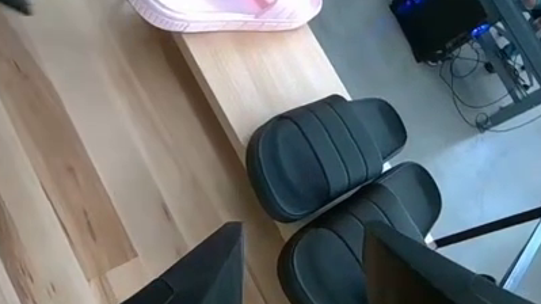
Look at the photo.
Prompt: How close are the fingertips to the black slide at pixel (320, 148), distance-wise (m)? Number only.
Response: 0.282

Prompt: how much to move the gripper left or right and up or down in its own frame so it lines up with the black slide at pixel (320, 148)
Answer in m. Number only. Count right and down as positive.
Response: 0.035, 0.068

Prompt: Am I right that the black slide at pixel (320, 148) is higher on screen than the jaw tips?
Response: yes

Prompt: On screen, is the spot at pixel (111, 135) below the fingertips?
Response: no

